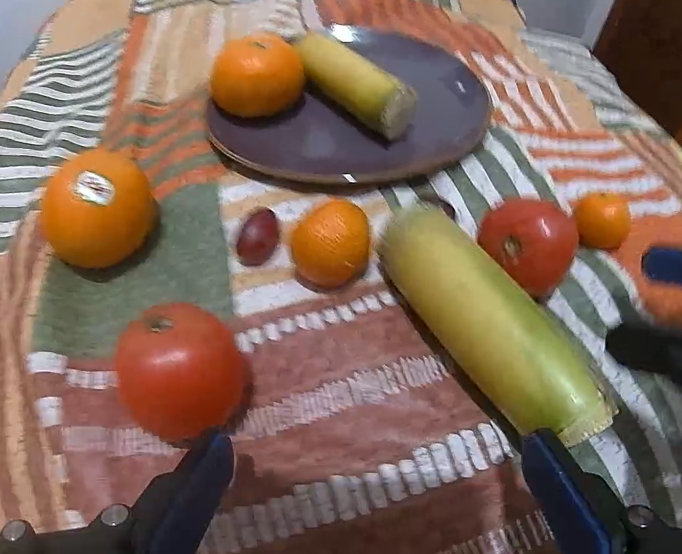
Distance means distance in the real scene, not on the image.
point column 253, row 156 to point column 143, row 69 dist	20 centimetres.
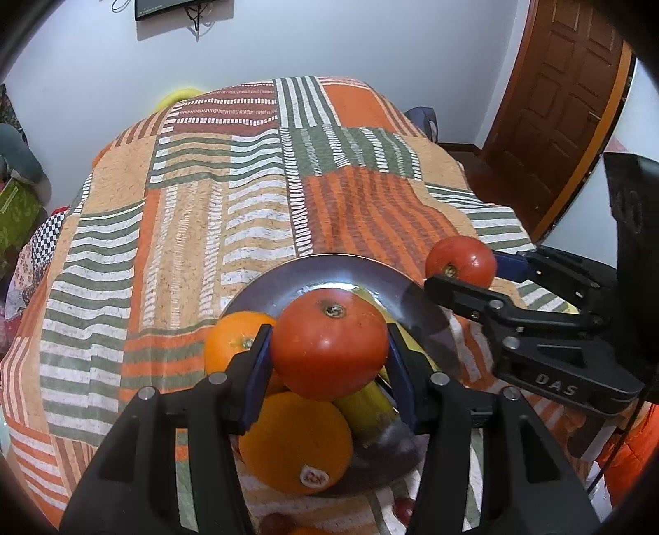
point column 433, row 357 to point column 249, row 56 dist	121 centimetres.
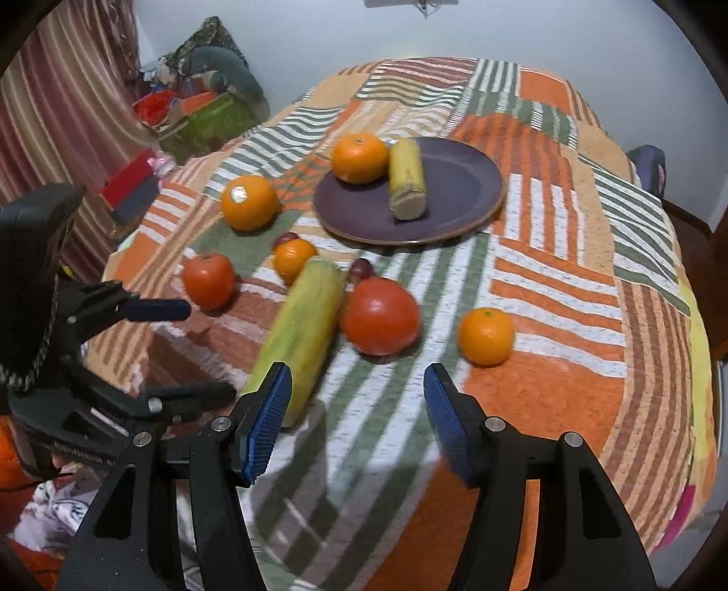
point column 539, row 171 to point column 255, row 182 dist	32 centimetres.
